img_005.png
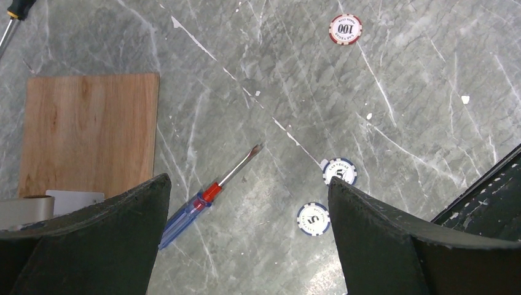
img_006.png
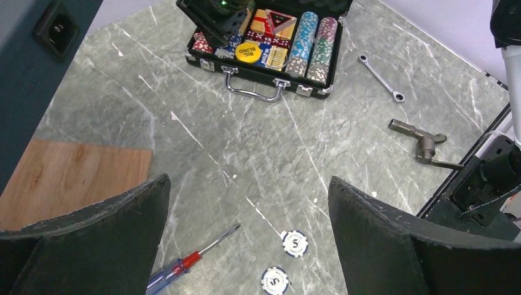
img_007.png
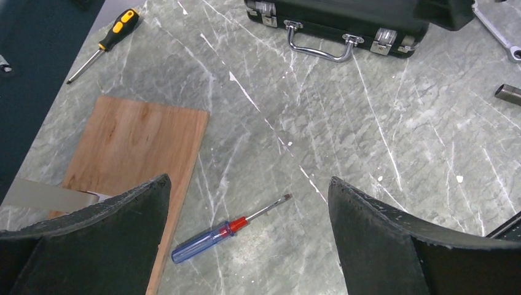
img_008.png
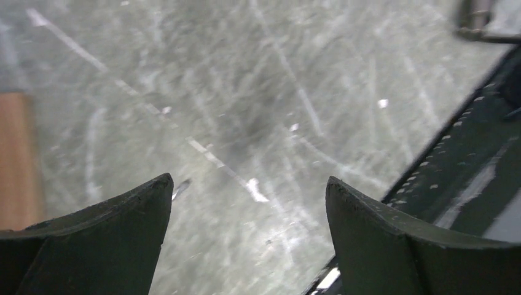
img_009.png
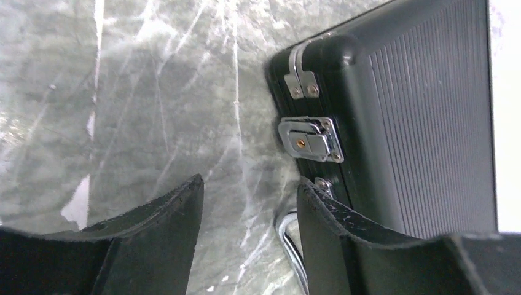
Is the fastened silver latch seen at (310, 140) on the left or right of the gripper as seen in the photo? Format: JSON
{"answer": "right"}

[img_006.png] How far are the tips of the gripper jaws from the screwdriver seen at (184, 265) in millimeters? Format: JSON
{"answer_mm": 288}

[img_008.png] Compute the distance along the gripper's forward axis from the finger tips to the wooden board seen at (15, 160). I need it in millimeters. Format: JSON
{"answer_mm": 81}

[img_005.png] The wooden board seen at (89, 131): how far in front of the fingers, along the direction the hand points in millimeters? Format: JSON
{"answer_mm": 178}

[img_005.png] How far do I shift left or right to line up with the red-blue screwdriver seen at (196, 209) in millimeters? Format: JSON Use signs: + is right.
{"right_mm": -75}

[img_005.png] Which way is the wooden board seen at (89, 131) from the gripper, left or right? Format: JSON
{"answer": "left"}

